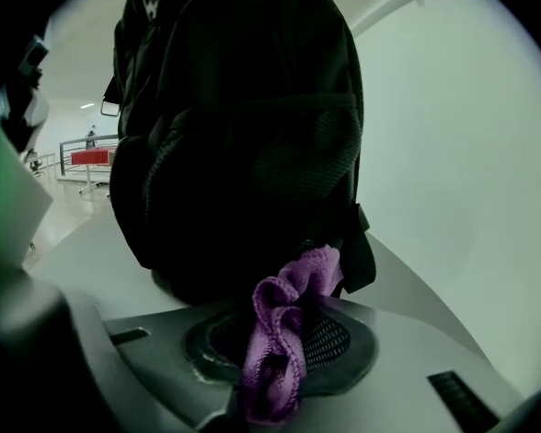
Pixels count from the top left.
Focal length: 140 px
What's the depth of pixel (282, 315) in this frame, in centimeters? Maybe 7.7 centimeters.
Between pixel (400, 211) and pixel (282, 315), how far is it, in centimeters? Around 49.7 centimeters, point to point.
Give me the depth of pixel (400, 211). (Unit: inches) It's about 13.4 inches away.
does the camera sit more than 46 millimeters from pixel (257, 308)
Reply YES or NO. YES.
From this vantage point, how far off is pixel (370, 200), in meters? 0.474 meters or so.
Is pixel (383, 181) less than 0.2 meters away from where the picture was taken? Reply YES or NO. NO.
